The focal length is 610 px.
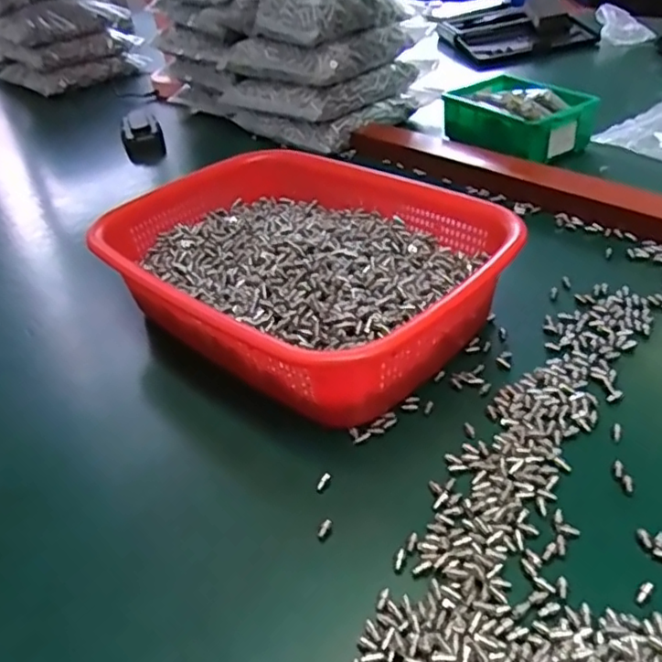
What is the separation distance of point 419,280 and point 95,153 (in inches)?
38.98

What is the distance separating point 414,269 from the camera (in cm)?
42.6

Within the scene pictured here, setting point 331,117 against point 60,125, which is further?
point 60,125

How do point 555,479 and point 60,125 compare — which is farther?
point 60,125

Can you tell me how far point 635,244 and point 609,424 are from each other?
21.5cm

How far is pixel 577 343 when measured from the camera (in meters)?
0.406

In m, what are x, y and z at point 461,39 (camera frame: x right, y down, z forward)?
(0.218, -0.487, 1.020)

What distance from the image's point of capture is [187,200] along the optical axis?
1.729ft

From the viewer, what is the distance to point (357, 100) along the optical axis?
0.721 meters

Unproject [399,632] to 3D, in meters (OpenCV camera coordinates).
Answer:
(0.029, 0.129, 0.262)

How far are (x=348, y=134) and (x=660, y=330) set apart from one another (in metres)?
0.443

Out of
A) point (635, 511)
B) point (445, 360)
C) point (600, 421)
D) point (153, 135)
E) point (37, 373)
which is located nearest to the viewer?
point (635, 511)

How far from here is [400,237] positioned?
46.3 cm

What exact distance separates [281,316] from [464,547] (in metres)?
0.180

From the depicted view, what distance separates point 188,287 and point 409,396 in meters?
0.176

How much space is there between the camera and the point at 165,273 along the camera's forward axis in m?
0.458

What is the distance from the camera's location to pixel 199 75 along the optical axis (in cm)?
84.9

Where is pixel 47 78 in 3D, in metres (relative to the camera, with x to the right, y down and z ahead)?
(-0.507, -0.451, 1.090)

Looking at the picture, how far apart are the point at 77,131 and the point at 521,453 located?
1.082 metres

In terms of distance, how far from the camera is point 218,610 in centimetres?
66.7

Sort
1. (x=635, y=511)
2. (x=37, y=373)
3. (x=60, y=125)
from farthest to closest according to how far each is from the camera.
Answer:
(x=60, y=125) → (x=37, y=373) → (x=635, y=511)

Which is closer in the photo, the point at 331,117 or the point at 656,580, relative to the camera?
the point at 656,580

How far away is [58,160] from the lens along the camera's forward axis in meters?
1.205
